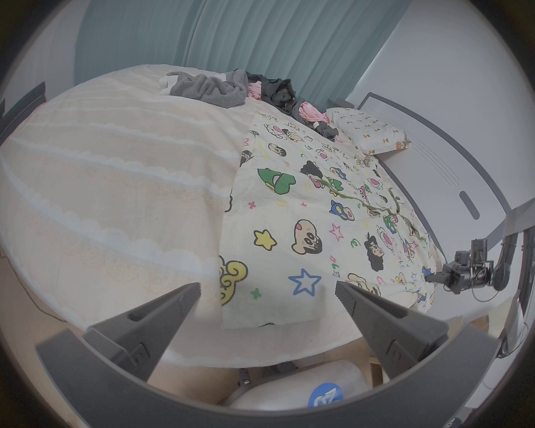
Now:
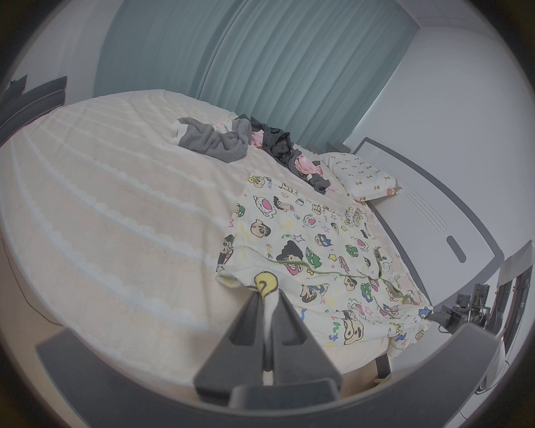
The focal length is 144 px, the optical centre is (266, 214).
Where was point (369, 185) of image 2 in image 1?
[377, 138]
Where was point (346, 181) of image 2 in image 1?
[353, 135]
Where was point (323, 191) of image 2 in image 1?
[331, 139]
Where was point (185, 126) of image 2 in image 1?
[175, 77]
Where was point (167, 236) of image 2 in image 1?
[160, 168]
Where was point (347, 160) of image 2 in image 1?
[351, 115]
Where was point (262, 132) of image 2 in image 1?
[259, 83]
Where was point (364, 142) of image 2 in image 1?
[368, 97]
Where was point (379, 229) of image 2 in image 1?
[391, 182]
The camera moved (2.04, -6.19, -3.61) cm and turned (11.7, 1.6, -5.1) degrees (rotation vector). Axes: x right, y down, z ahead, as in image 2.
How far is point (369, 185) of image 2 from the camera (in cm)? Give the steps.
Same point in image 1: (377, 138)
Lens distortion: too large to triangulate
Estimated depth ≈ 77.7 cm
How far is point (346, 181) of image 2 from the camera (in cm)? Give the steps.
Same point in image 1: (353, 135)
Lens distortion: too large to triangulate
Estimated depth ≈ 85.4 cm
